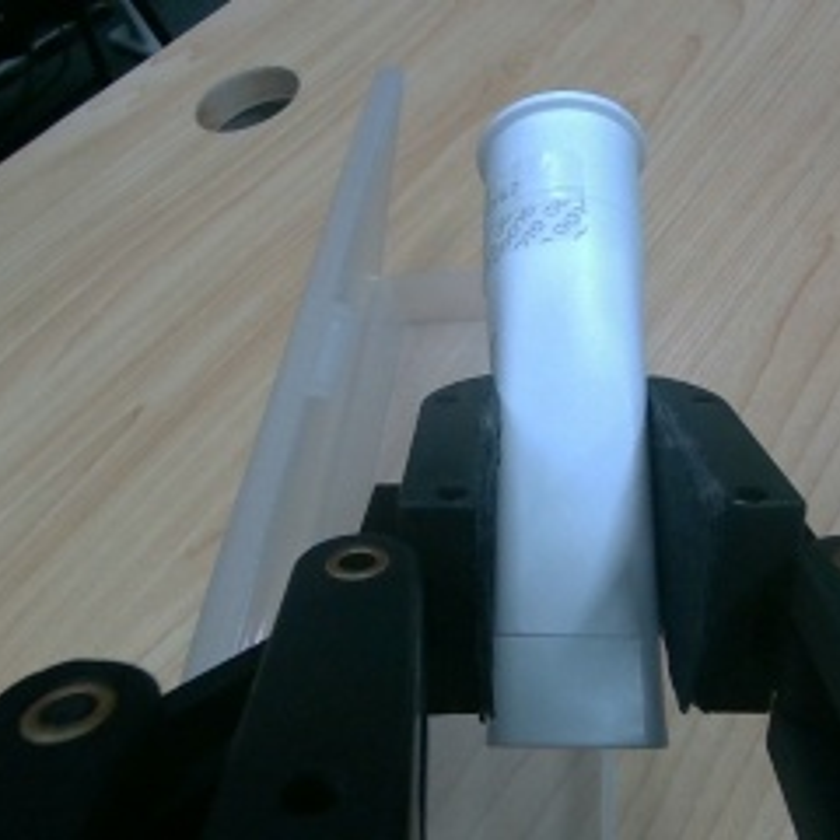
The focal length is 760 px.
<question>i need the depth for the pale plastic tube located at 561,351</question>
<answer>0.100 metres or so.</answer>
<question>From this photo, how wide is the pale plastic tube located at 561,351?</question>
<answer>Approximately 0.019 metres.</answer>
